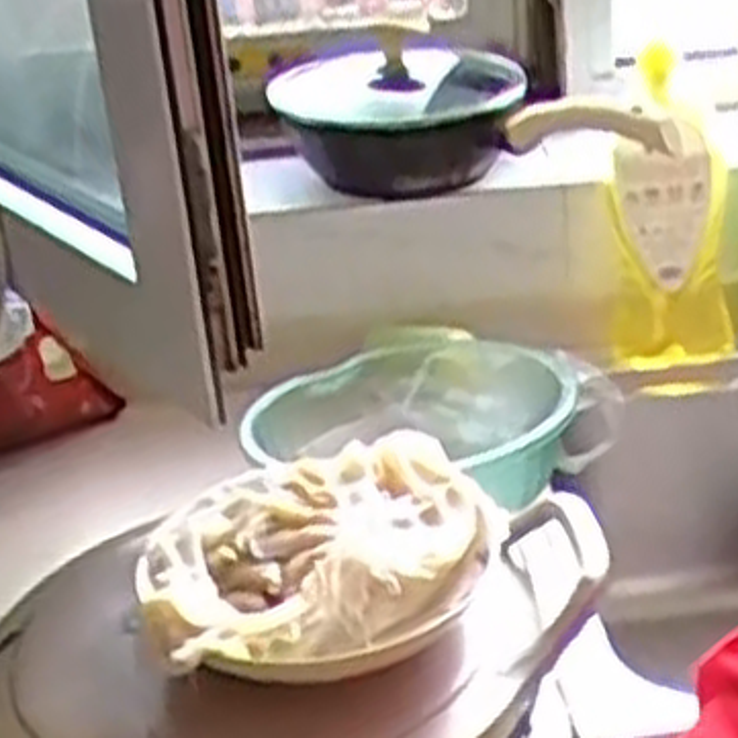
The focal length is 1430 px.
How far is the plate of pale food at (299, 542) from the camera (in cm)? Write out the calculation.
Edge pixels: (141, 617), (505, 517)
True span ≈ 18.4 cm
Apparent span = √((505 − 141)² + (617 − 517)²) = 377 px
Depth = focal length × true span ÷ apparent span = 1430 × 18.4 ÷ 377 = 69.8 cm
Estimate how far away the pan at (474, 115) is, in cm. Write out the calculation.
Edge pixels: (314, 172), (651, 115)
True span ≈ 25.7 cm
Apparent span = √((651 − 314)² + (172 − 115)²) = 342 px
Depth = focal length × true span ÷ apparent span = 1430 × 25.7 ÷ 342 = 107.5 cm
